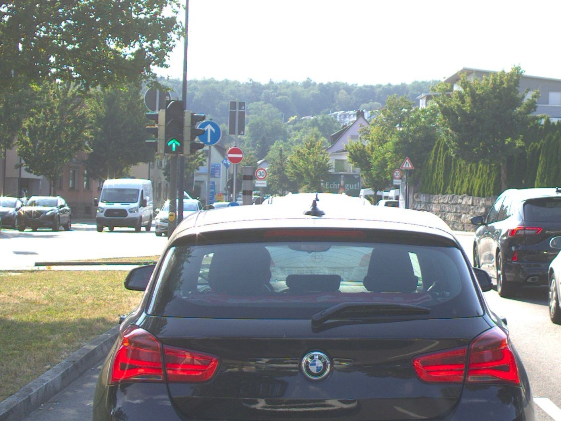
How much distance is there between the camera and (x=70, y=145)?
77.0 m

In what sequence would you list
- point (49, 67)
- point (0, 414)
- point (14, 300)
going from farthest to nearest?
point (14, 300)
point (49, 67)
point (0, 414)

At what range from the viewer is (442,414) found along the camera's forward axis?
4808mm

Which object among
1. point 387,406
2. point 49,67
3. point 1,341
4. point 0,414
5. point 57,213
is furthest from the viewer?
point 57,213

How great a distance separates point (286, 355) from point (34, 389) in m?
5.12

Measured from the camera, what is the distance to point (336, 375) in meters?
4.84

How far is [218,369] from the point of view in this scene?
4.94m

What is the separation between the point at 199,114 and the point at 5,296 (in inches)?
456

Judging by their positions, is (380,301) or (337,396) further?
(380,301)

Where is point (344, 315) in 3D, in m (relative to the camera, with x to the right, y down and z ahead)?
(0.24, 0.39, 5.14)

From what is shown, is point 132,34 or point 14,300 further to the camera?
point 14,300

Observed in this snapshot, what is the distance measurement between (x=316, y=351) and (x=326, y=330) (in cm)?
10

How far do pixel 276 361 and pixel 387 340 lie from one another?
406mm

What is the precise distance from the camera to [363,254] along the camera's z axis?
5056 millimetres

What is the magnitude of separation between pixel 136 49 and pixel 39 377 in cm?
842

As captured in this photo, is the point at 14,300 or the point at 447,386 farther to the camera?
the point at 14,300

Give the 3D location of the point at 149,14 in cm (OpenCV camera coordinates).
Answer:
(-162, -240, 1692)

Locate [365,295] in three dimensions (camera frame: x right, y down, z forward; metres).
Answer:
(0.31, 0.31, 5.02)

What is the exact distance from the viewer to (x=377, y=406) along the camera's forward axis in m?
4.85

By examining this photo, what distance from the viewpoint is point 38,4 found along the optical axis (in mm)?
15715

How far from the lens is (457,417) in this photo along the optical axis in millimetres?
4929

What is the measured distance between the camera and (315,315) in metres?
5.21

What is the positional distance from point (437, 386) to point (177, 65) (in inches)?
488
